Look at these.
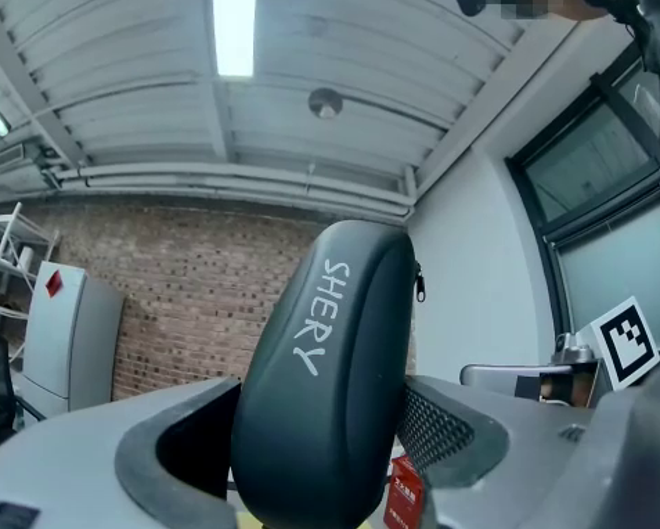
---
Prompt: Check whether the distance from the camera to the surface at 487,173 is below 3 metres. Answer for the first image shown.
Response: Yes

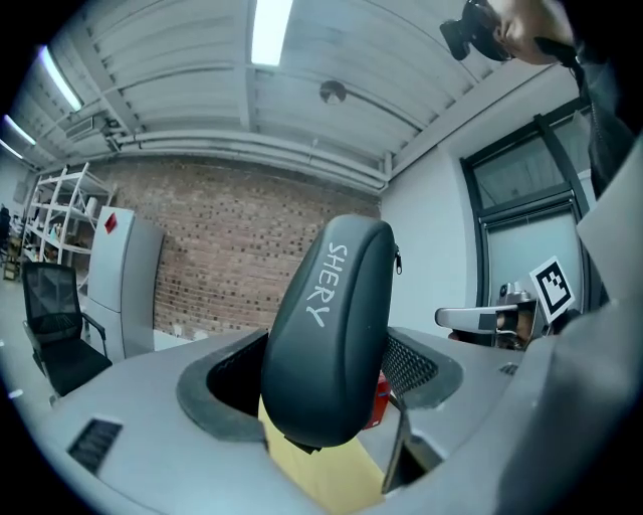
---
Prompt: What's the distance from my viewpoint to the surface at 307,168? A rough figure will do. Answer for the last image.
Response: 1.7 metres

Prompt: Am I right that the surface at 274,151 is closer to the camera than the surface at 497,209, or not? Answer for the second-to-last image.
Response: No

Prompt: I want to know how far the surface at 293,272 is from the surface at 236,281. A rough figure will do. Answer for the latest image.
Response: 0.6 metres

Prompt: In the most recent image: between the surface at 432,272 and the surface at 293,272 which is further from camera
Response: The surface at 293,272

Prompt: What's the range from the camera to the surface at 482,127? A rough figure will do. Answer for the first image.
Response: 1.2 metres

